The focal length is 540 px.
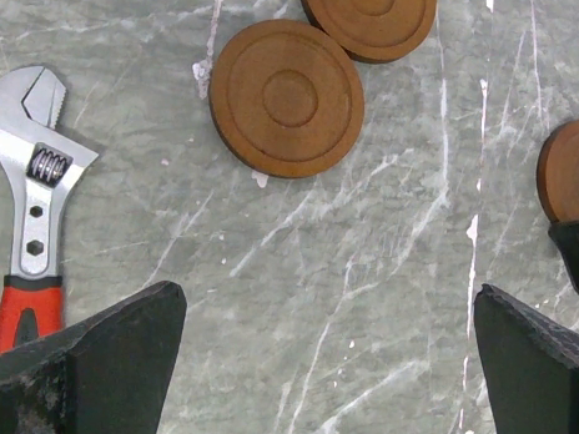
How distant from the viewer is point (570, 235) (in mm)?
415

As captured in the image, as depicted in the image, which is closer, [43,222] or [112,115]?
[43,222]

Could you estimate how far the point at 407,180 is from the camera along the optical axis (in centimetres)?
41.0

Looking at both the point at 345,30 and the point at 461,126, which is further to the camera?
the point at 461,126

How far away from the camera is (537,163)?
447 millimetres

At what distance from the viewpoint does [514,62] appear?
44.7 cm

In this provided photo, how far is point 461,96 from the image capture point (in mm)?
429

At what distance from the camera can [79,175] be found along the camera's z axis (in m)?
0.33

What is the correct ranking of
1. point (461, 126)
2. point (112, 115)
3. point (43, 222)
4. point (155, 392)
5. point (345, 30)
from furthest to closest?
point (461, 126) > point (345, 30) > point (112, 115) > point (43, 222) > point (155, 392)

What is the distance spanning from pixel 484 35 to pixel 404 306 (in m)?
0.24

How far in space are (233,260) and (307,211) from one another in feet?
0.20

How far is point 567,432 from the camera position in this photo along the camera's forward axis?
83mm

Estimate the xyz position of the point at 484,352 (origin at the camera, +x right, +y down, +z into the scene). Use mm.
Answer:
(50, 35, 134)

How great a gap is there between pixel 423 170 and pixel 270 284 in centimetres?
15.0

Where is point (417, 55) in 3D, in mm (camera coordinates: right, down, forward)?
(101, -128, 420)

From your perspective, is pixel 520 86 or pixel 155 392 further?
pixel 520 86

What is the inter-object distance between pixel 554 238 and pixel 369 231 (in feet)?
0.55

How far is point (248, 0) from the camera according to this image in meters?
0.38

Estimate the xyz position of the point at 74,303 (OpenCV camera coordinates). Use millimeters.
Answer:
(-130, 53, 341)

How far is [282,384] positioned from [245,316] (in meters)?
0.06

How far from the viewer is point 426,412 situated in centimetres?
40.3

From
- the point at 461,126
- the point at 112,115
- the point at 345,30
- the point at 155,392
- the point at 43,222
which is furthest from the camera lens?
the point at 461,126

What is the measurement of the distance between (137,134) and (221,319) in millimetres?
132
